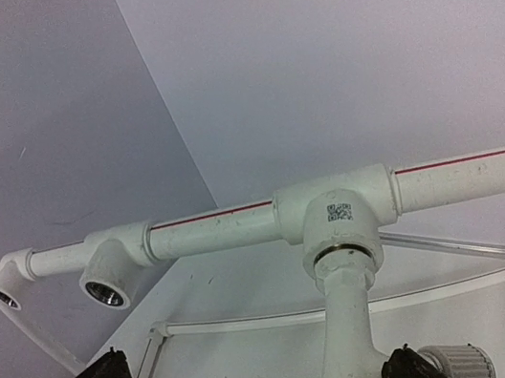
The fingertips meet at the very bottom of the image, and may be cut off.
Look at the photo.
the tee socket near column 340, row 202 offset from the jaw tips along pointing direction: 77 mm.
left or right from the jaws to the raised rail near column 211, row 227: Left.
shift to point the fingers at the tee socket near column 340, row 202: Right 38 mm / up 21 mm.
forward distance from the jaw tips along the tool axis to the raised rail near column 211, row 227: 106 mm.
